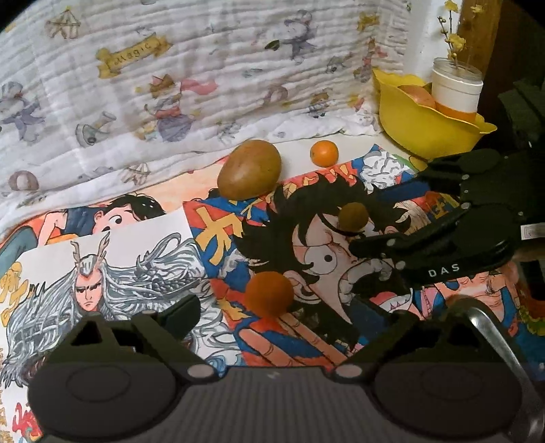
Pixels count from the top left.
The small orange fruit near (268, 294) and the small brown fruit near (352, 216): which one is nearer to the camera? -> I'd say the small orange fruit.
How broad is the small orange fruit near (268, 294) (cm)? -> I'd put it at 3.2 cm.
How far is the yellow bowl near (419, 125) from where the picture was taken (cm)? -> I'd say 28.5 cm.
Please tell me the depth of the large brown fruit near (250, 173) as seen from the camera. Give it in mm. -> It's roughly 226 mm from the lens.
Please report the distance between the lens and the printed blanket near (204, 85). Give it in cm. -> Around 22.1 cm.
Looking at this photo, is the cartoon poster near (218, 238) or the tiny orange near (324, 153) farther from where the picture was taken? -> That would be the tiny orange.
